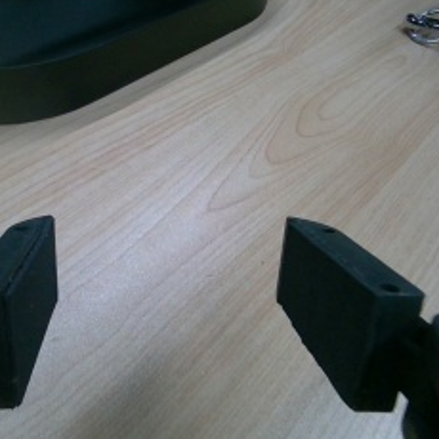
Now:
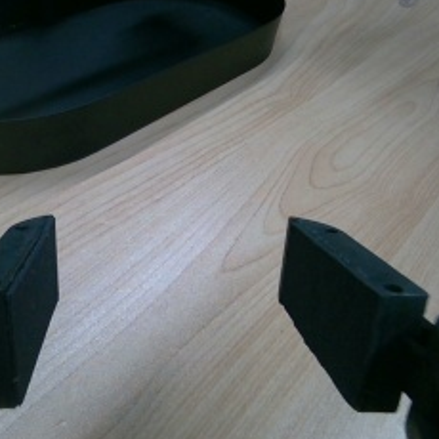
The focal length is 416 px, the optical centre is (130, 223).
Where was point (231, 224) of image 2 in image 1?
[219, 168]
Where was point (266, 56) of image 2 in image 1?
[260, 11]
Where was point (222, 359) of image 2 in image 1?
[206, 287]
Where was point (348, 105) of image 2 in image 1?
[339, 59]
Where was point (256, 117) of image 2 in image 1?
[247, 70]
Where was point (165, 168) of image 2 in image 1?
[156, 118]
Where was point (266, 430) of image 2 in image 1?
[244, 346]
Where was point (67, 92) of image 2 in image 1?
[62, 48]
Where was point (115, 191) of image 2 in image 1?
[108, 139]
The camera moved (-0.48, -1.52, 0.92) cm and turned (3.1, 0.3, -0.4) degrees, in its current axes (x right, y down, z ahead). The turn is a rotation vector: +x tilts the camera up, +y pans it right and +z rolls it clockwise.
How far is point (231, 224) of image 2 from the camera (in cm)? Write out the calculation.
Match in image 1: (219, 168)
Lens distortion: small
Corrected for the turn = (219, 168) rotated by (-3.1, -0.3, 0.4) degrees = (217, 191)
Disparity in y = 191 - 224 = -33 px
Pixels from centre = 191 - 223 = -32 px
Depth = (focal length · move down - pixels from centre · move ahead) / disparity = (416 · (-1.52) - (-32) · 0.92) / (-33) = (-632.32 - (-29.44)) / (-33) = -602.88 / (-33) = 18.3 cm
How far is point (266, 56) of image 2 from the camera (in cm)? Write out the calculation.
Match in image 1: (260, 11)
Lens distortion: small
Corrected for the turn = (260, 11) rotated by (-3.1, -0.3, 0.4) degrees = (256, 40)
Disparity in y = 40 - 56 = -16 px
Pixels from centre = 40 - 223 = -183 px
Depth = (focal length · move down - pixels from centre · move ahead) / disparity = (416 · (-1.52) - (-183) · 0.92) / (-16) = (-632.32 - (-168.36)) / (-16) = -463.96 / (-16) = 29.0 cm
